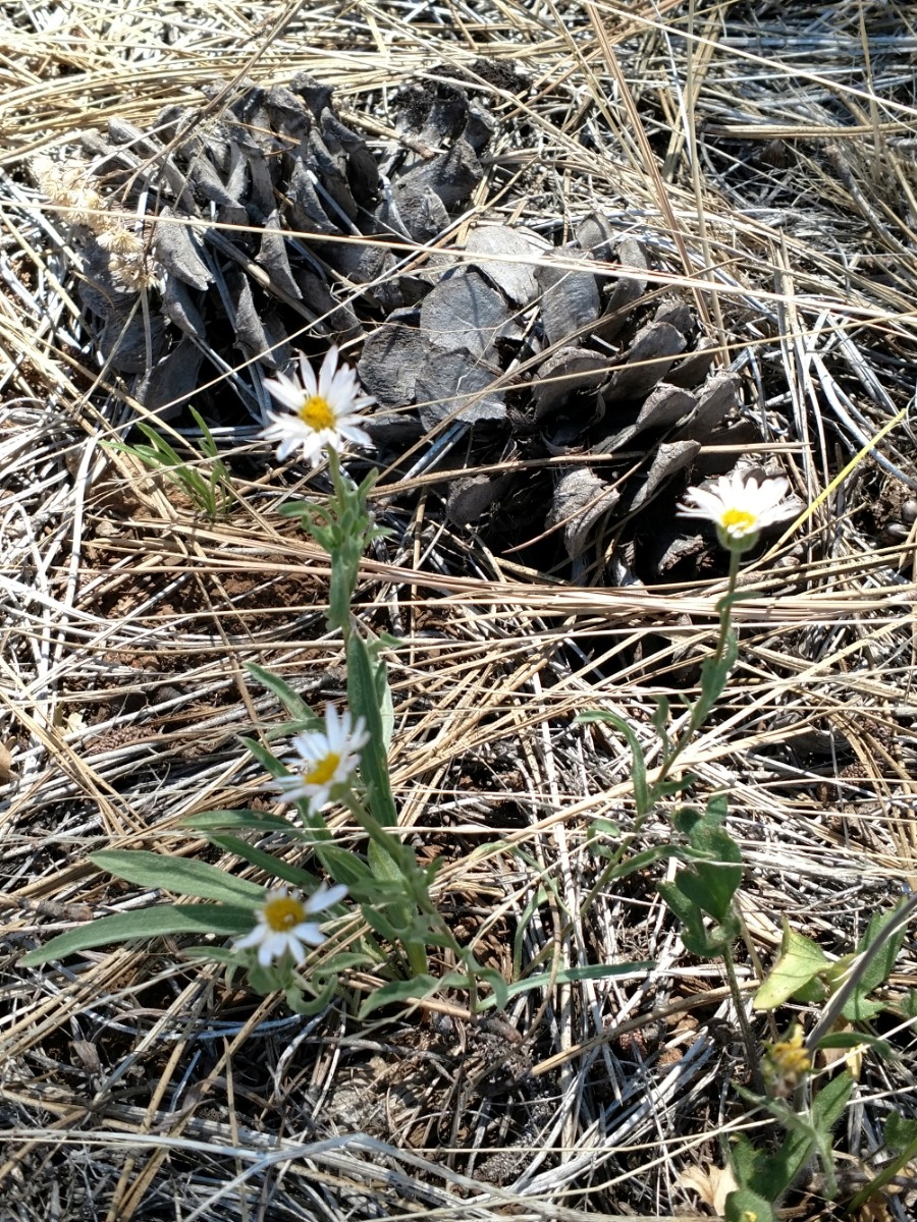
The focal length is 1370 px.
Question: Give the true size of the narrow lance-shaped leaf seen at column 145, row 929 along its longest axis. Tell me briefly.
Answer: I'd say 5.4 cm.

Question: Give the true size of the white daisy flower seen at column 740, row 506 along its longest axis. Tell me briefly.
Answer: I'd say 2.6 cm.

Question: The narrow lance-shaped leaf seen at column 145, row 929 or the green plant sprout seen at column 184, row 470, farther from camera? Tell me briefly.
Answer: The more distant is the green plant sprout.

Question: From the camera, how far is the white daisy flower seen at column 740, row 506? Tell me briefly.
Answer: 30.9 cm.

